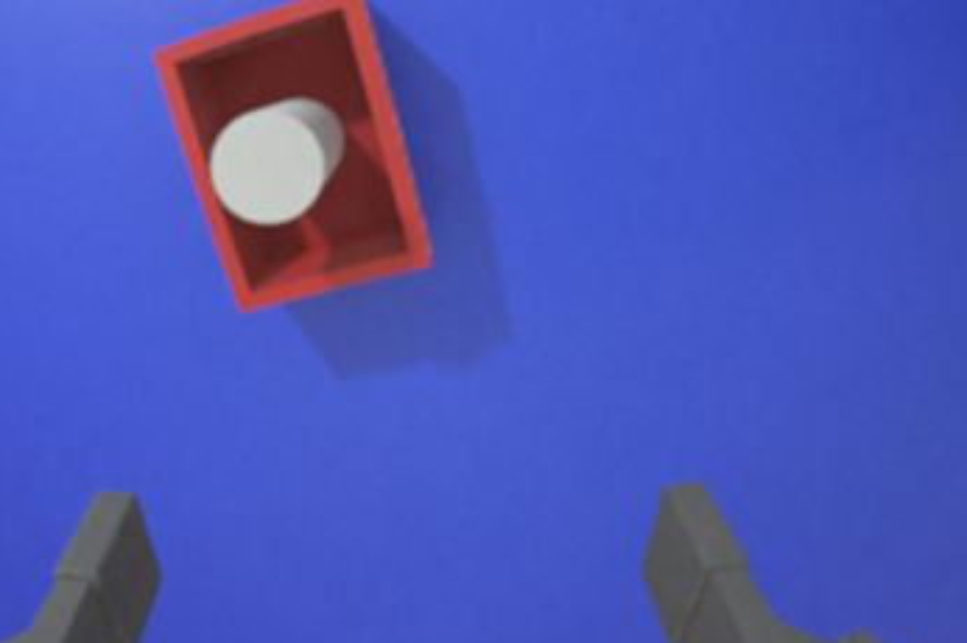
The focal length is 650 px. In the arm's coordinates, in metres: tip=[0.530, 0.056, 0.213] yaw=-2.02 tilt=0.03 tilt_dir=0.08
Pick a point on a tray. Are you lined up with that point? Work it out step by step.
Tray: pixel (359, 185)
Spot straight below the gripper: (403, 288)
Gap right in the image: about -0.017 m
Gap up in the image: about 0.044 m
Image right, in the arm's axes = (cos(yaw), sin(yaw)) = (cos(-2.02), sin(-2.02)) = (-0.434, -0.901)
Image up, in the arm's axes = (-sin(yaw), cos(yaw)) = (0.901, -0.434)
Move = gap right * image right + gap up * image up = -0.017 * (-0.434, -0.901) + 0.044 * (0.901, -0.434) = (0.047, -0.004) m
Target = tip + move = (0.530, 0.056) + (0.047, -0.004) = (0.577, 0.052) m
Distance to move = sqrt(0.047^2 + (-0.004)^2) = 0.047 m
Lined up (within 0.02 m)? 0.047 >= 0.02, so no
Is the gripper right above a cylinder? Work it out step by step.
Cylinder: pixel (278, 160)
Spot straight below the gripper: (403, 288)
Gap right in the image: about -0.035 m
Gap up in the image: about 0.064 m
Image right, in the arm's axes = (cos(yaw), sin(yaw)) = (cos(-2.02), sin(-2.02)) = (-0.434, -0.901)
Image up, in the arm's axes = (-sin(yaw), cos(yaw)) = (0.901, -0.434)
Move = gap right * image right + gap up * image up = -0.035 * (-0.434, -0.901) + 0.064 * (0.901, -0.434) = (0.073, 0.004) m
Target = tip + move = (0.530, 0.056) + (0.073, 0.004) = (0.603, 0.060) m
Distance to move = sqrt(0.073^2 + 0.004^2) = 0.073 m
Lined up (within 0.02 m)? 0.073 >= 0.02, so no
